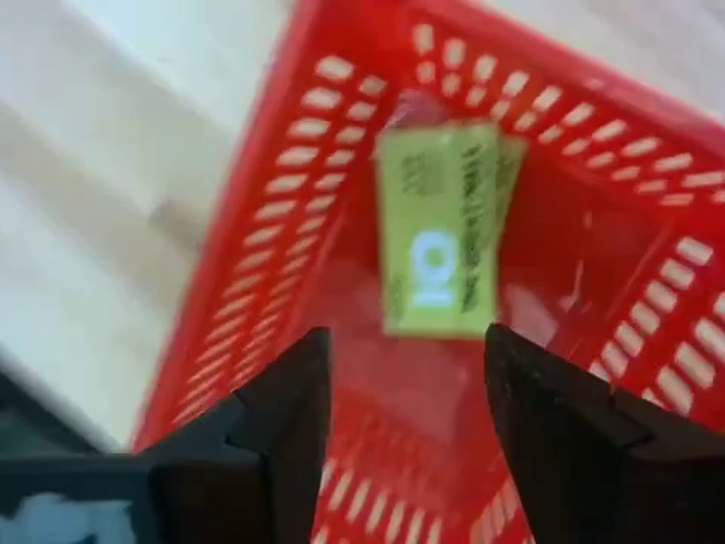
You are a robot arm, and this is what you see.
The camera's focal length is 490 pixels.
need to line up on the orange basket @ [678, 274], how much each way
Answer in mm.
right: 71 / up: 9
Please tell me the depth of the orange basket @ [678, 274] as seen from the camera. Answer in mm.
129
